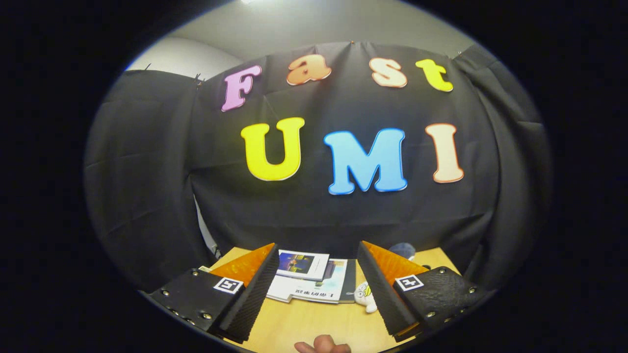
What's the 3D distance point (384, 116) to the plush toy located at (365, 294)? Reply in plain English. The distance is about 77.7cm.
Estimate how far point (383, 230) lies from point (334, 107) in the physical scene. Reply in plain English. It's about 68.3cm.
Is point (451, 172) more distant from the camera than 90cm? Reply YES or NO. NO.
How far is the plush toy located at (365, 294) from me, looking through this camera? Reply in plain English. Approximately 37.3cm.
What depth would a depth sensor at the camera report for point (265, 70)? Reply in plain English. It's roughly 69.4cm from the lens.
